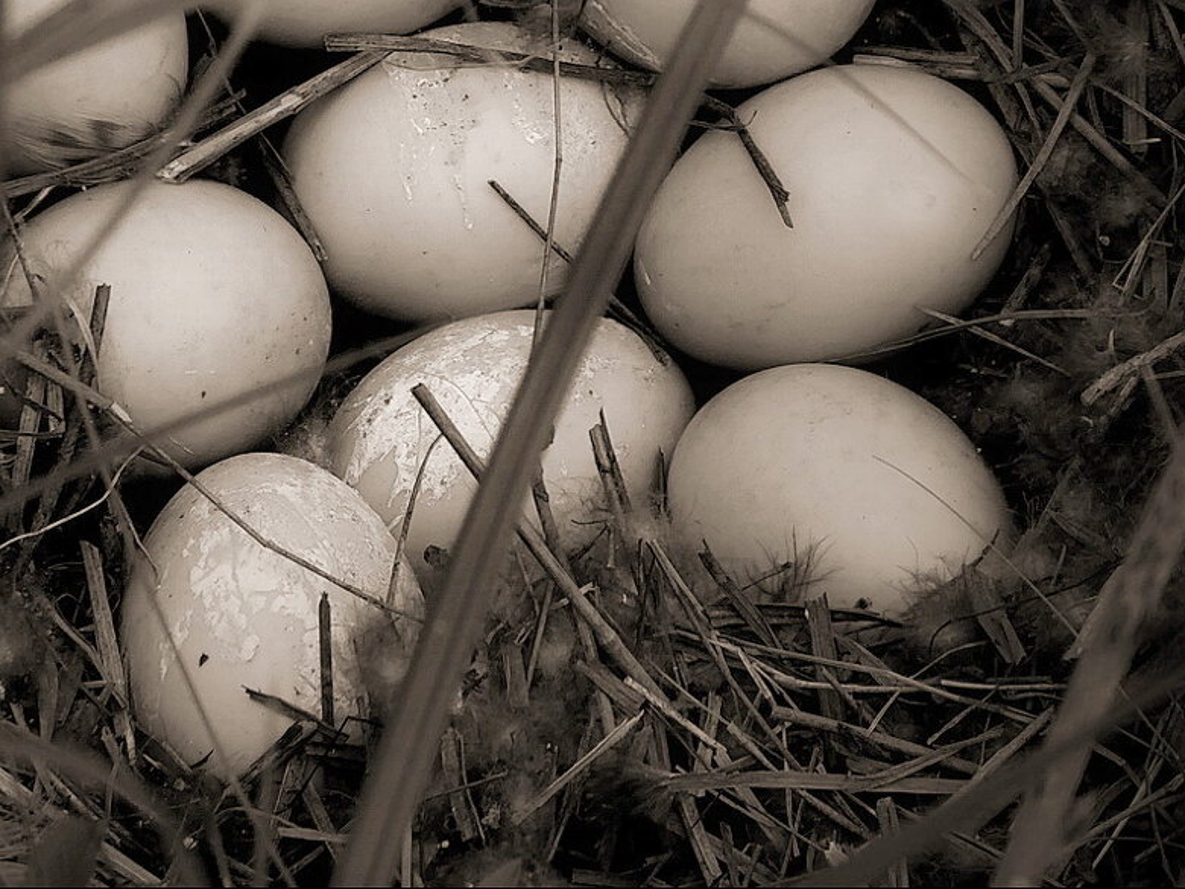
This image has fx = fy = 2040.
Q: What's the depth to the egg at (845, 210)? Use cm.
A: 29.7 centimeters
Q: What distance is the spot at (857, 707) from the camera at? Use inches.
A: 10.4 inches
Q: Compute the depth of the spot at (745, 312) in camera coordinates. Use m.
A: 0.305 meters
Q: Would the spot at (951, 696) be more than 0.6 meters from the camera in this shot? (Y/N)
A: N
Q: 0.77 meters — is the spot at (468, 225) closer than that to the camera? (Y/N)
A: Y
